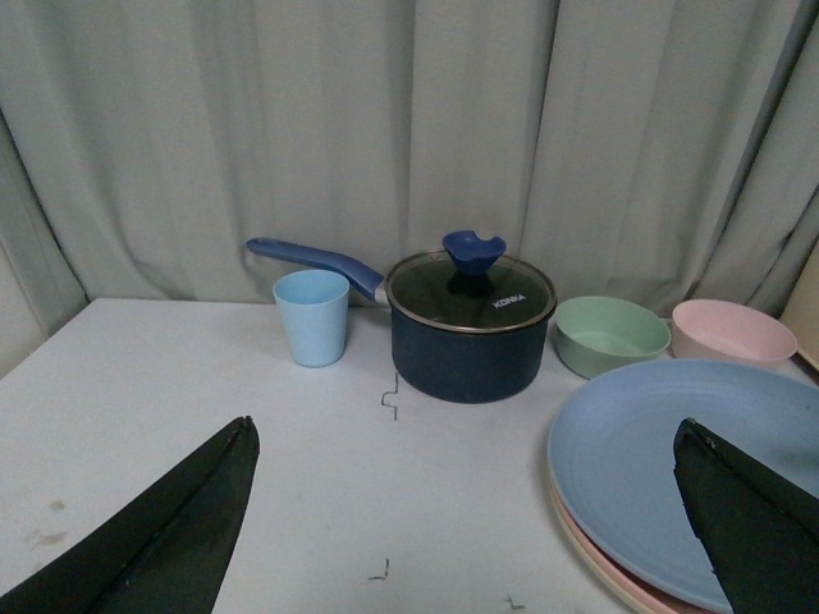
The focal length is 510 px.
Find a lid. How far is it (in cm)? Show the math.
Location: (504, 299)
Edge pixels: (386, 286), (556, 300)
Span in pixels = sqrt((556 - 386)^2 + (300 - 286)^2) = 171 px
Physical span ≈ 16.6 cm
Depth = focal length * physical span / span in pixels = 510 * 16.6 / 171 = 49.5 cm
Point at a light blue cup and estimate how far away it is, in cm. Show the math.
Location: (314, 314)
Edge pixels: (310, 270), (310, 366)
Span in pixels = 366 - 270 = 96 px
Physical span ≈ 10.2 cm
Depth = focal length * physical span / span in pixels = 510 * 10.2 / 96 = 54.2 cm
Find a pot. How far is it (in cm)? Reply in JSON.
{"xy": [442, 344], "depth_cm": 46.2}
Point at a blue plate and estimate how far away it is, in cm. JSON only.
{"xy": [612, 431], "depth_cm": 44.8}
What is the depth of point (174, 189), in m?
0.544
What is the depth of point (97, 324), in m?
0.610
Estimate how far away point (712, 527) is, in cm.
8.8
